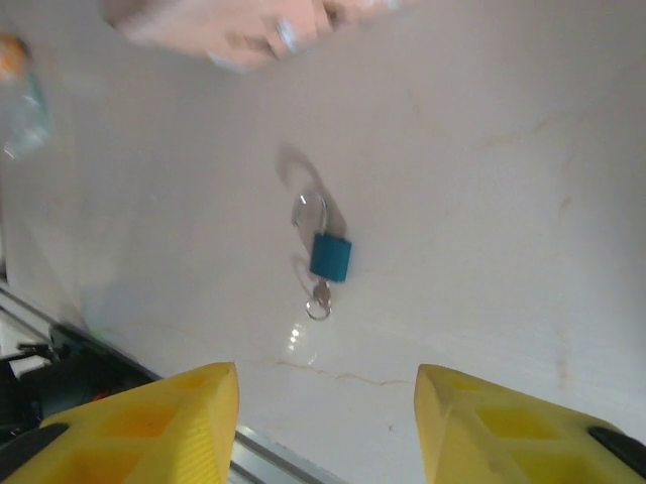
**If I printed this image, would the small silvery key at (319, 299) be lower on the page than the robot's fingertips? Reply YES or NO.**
NO

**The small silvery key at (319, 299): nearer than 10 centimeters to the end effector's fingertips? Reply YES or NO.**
NO

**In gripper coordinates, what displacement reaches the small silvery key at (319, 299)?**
left: 0.4 centimeters; down: 7.3 centimeters; forward: 13.9 centimeters

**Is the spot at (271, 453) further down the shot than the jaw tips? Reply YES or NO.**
YES

